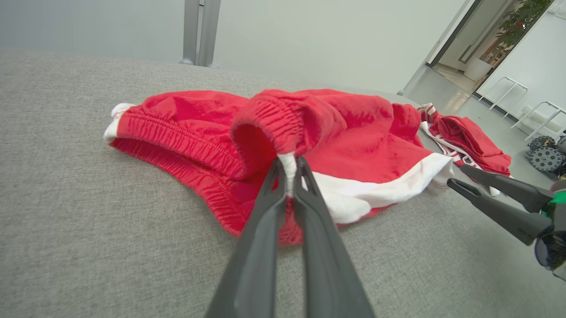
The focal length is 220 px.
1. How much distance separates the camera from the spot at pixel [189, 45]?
56.8 centimetres
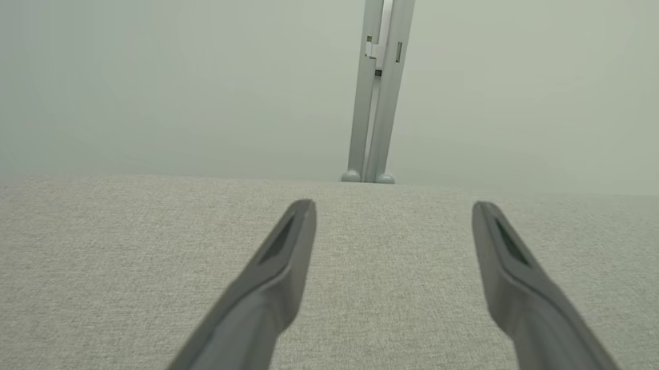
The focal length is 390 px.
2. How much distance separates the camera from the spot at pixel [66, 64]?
67.3 centimetres
